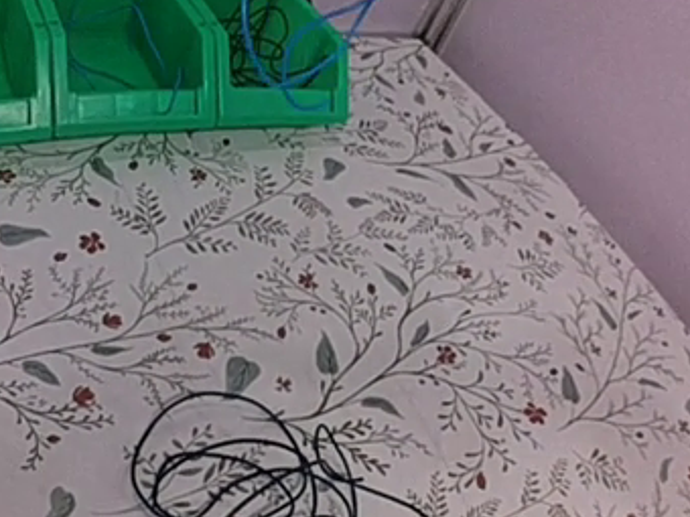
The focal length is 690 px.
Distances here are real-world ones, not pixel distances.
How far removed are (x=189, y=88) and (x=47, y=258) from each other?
6.93 inches

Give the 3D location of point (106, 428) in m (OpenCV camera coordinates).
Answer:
(-0.121, 0.087, 0.330)

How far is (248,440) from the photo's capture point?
14.10 inches

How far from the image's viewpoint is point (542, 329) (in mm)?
524

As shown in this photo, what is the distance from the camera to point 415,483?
1.252 ft

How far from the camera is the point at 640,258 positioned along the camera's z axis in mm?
713

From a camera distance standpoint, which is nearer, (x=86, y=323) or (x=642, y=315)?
(x=86, y=323)

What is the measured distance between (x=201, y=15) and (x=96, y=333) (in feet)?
0.849

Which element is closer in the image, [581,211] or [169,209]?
[169,209]

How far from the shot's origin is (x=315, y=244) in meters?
0.486

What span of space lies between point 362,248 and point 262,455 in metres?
0.193

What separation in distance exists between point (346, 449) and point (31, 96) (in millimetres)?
295

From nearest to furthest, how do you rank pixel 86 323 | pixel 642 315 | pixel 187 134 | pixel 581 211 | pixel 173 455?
pixel 173 455 < pixel 86 323 < pixel 187 134 < pixel 642 315 < pixel 581 211

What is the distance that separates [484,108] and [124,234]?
1.524 ft

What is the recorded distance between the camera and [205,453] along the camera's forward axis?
0.342 m

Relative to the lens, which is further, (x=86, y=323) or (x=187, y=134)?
(x=187, y=134)

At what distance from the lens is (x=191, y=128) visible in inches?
18.95

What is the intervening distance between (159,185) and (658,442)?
1.379 feet

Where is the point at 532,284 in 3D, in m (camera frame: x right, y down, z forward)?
(0.155, 0.021, 0.556)

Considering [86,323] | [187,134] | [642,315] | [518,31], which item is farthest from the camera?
[518,31]

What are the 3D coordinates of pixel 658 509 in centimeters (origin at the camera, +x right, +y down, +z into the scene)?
(22.9, 17.7, 44.3)

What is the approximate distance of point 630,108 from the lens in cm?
68.8

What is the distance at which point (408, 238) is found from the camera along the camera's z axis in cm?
53.2
